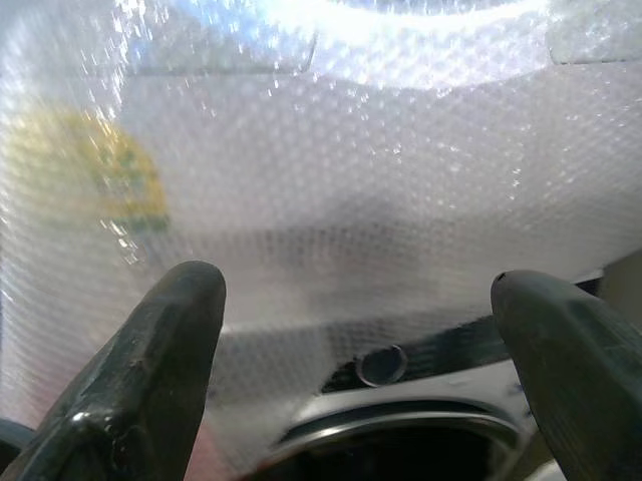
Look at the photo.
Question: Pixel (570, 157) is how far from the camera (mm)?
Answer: 259

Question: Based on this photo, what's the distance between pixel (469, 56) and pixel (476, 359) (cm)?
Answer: 32

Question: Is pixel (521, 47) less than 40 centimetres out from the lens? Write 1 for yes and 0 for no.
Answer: 1

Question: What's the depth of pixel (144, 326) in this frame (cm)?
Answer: 7

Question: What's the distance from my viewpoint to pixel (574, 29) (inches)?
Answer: 9

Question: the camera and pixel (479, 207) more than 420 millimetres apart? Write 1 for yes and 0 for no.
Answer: 0

